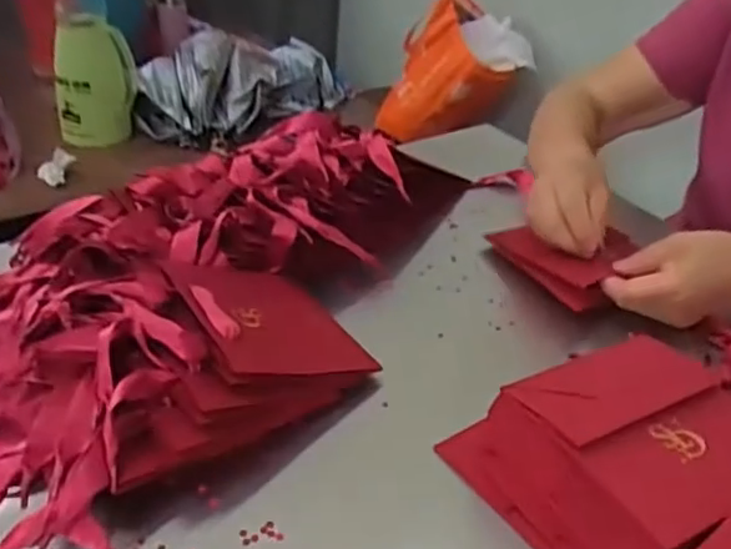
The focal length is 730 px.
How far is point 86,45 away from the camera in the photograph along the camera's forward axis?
1349 mm

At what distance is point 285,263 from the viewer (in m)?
0.648

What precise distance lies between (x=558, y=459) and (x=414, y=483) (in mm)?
101

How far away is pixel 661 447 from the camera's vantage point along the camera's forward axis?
44.8 cm

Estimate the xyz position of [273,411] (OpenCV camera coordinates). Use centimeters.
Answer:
(-6.5, 9.6, 51.3)

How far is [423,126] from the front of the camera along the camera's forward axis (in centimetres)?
151.4

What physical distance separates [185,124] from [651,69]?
918 millimetres

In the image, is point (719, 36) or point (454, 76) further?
point (454, 76)

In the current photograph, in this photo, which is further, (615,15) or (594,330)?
(615,15)

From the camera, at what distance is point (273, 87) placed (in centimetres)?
157.0

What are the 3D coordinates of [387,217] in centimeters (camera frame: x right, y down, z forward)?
(2.1, -5.6, 71.3)

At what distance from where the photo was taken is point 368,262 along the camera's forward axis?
675 mm

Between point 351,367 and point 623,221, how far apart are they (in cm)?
42.9

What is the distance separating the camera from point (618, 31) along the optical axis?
5.367 ft

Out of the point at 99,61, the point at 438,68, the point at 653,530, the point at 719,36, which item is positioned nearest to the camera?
the point at 653,530

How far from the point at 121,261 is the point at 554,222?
1.251 ft

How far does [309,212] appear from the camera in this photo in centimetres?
64.5

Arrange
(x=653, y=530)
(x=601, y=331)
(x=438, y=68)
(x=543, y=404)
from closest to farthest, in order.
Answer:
(x=653, y=530) < (x=543, y=404) < (x=601, y=331) < (x=438, y=68)

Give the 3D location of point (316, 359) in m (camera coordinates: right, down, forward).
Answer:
(-0.037, 0.064, 0.547)

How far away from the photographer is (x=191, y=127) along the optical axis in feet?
4.817

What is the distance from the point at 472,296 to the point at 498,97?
37.53 inches

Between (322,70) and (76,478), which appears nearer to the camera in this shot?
(76,478)

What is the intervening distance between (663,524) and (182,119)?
1277mm
